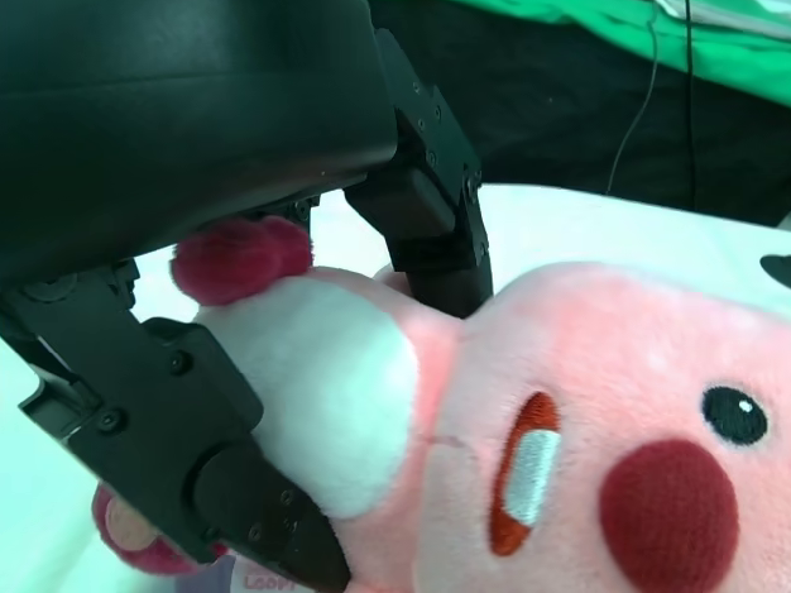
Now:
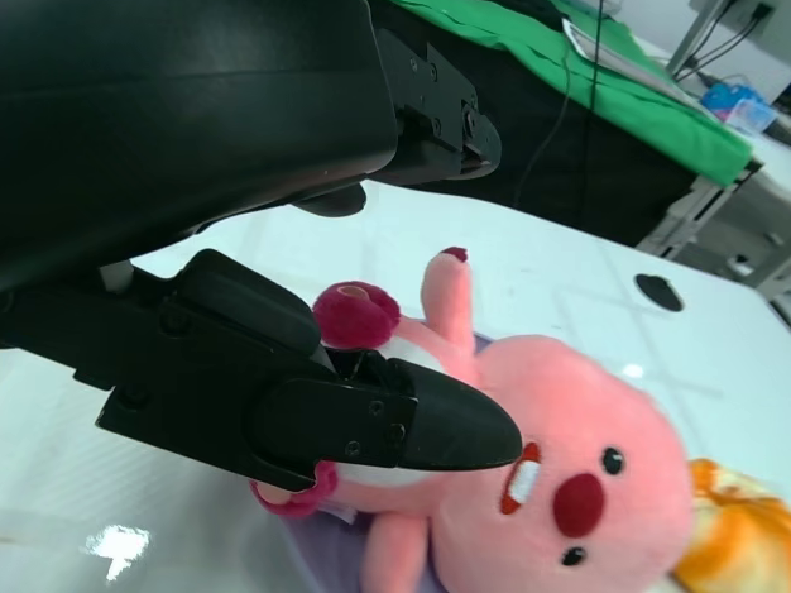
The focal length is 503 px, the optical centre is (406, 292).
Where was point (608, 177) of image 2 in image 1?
[724, 150]
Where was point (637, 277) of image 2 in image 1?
[765, 259]
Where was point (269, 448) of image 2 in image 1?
on the gripper
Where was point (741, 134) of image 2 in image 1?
out of view
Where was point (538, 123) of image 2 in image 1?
[625, 99]
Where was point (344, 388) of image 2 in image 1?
on the gripper
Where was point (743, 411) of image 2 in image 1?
out of view
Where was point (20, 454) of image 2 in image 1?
out of view
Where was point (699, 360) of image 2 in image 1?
out of view
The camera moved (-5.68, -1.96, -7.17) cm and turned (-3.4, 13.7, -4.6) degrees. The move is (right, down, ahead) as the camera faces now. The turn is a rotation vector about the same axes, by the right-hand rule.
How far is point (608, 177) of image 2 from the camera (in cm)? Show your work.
Same point in image 1: (724, 150)
Lens distortion: small
Corrected for the turn = (724, 150) rotated by (3.4, -13.7, 4.6) degrees = (589, 154)
Disparity in y = 154 − 177 = -23 px
Pixels from centre = 154 − 292 = -138 px
Depth = (focal length × move down − pixels from centre × move ahead) / disparity = (503 × (-1.96) − (-138) × (-7.17)) / (-23) = (-985.88 − 989.46) / (-23) = -1975.34 / (-23) = 85.9 cm
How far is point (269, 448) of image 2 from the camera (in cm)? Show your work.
Same point in image 1: it moves with the camera, so can't triangulate
Depth by eye ≈ 8.9 cm
